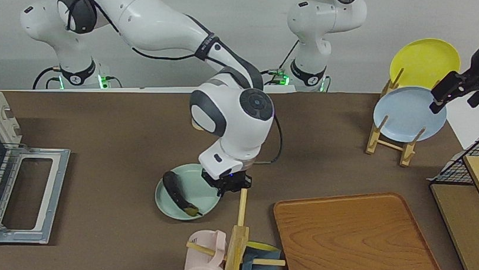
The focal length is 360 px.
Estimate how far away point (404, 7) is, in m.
1.697
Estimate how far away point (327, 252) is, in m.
0.914
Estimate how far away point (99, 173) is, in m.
1.048
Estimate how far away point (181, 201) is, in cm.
95.3
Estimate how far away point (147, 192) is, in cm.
101.6
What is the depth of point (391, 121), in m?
1.085
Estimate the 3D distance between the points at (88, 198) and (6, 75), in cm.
128.9
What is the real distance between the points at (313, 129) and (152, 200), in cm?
55.9
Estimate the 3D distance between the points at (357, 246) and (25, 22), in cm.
110.2
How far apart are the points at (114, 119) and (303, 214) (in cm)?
64.8
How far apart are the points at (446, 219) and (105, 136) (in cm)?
99.4
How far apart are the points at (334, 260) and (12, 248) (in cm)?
80.3
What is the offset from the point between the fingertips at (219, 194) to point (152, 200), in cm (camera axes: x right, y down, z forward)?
-18.3, 2.1, 3.3
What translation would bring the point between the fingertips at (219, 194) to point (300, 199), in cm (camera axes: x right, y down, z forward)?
22.4, 1.9, 3.0
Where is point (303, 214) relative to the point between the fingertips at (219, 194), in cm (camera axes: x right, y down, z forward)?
22.5, 5.6, 0.5
